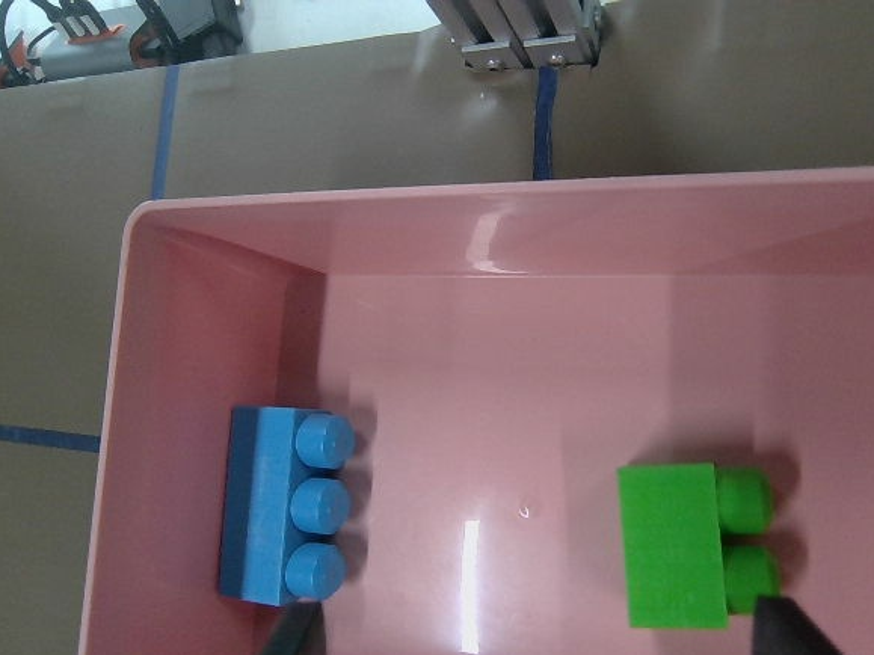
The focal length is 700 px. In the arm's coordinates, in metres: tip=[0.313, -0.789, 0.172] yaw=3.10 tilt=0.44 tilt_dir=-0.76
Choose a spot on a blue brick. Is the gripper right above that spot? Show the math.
Blue brick: at (263, 536)
Going straight down, the gripper lands at: (625, 557)
Error right in the picture ≈ -0.174 m
Error up in the picture ≈ 0.007 m
Picture right, in the arm's axes = (cos(yaw), sin(yaw)) = (cos(3.10), sin(3.10)) = (-0.999, 0.042)
Picture up, in the arm's axes = (-sin(yaw), cos(yaw)) = (-0.042, -0.999)
Move = error right × picture right + error up × picture up = -0.174 × (-0.999, 0.042) + 0.007 × (-0.042, -0.999) = (0.174, -0.014) m
Target = tip + move = (0.313, -0.789) + (0.174, -0.014) = (0.487, -0.803) m
Length of the move = √(0.174² + (-0.014)²) = 0.175 m
Lined up (within 0.02 m)? 0.175 ≥ 0.02, so no
